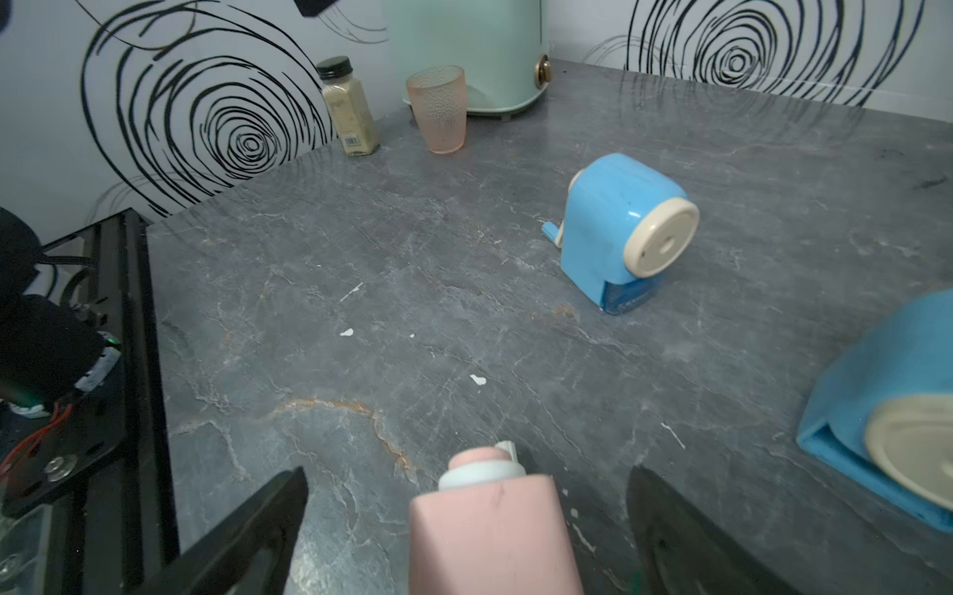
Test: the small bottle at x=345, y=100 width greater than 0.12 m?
No
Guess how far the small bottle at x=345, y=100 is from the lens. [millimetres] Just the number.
427
